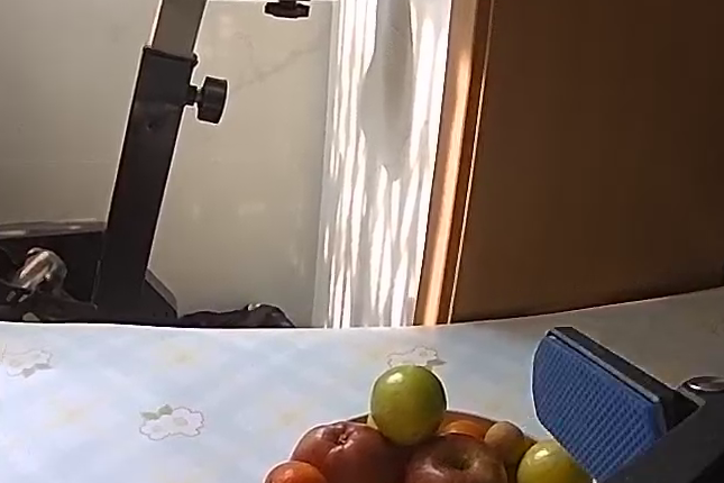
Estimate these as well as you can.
**If this shot were displayed mirrored, like a selfie preview, is the yellow-green fruit at pixel x=547, y=474 on the right or left of the green apple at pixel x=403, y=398? Answer in JSON.**
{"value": "left"}

**To start with the rightmost of the two items in the image, which should the arm pick up, the green apple or the yellow-green fruit at pixel x=547, y=474? Answer in JSON.**
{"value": "the yellow-green fruit"}

**Suppose you tipped the photo onto its side so its top edge faced right. Which of the yellow-green fruit at pixel x=547, y=474 or the green apple would sit nearer the left edge? Answer in JSON.**
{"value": "the yellow-green fruit"}

